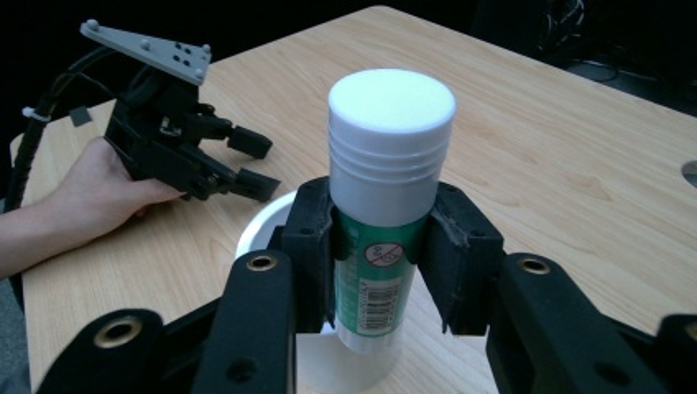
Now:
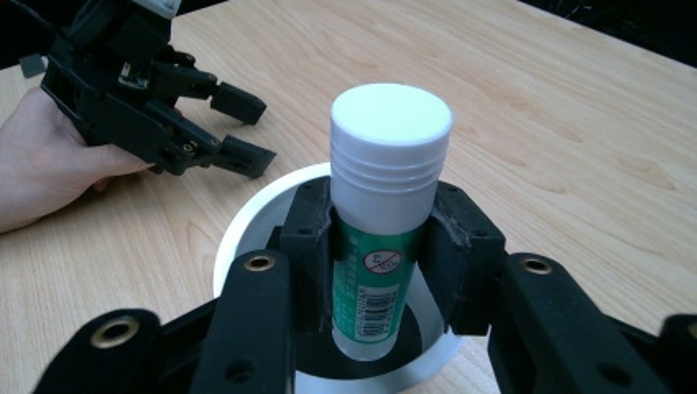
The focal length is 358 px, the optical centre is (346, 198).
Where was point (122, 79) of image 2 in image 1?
[163, 129]
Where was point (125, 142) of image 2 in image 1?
[164, 176]
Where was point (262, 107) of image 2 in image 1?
[269, 144]
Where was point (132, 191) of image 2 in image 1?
[165, 216]
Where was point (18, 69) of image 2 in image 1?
[69, 120]
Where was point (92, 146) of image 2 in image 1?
[138, 181]
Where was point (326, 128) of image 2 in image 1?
[322, 160]
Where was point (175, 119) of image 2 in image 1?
[201, 157]
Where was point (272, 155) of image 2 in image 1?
[277, 182]
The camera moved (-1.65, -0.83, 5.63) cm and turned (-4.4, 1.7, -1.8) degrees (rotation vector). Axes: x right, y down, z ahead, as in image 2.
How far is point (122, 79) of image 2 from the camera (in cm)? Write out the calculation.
Match in image 1: (163, 129)
Lens distortion: small
Without the rotation = (163, 129) rotated by (4.4, -1.7, 1.8) degrees = (149, 93)
Shift in x = 149 - 122 = 27 px
Pixels from centre = 149 - 346 = -197 px
Depth = (focal length * move right - pixels from centre * move ahead) / shift = (358 * (-1.65) - (-197) * 5.63) / 27 = (-590.7 - (-1109.11)) / 27 = 518.41 / 27 = 19.2 cm
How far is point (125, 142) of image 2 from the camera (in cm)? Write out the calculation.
Match in image 1: (164, 176)
Lens distortion: small
Without the rotation = (164, 176) rotated by (4.4, -1.7, 1.8) degrees = (150, 142)
Shift in x = 150 - 125 = 25 px
Pixels from centre = 150 - 346 = -196 px
Depth = (focal length * move right - pixels from centre * move ahead) / shift = (358 * (-1.65) - (-196) * 5.63) / 25 = (-590.7 - (-1103.48)) / 25 = 512.78 / 25 = 20.5 cm
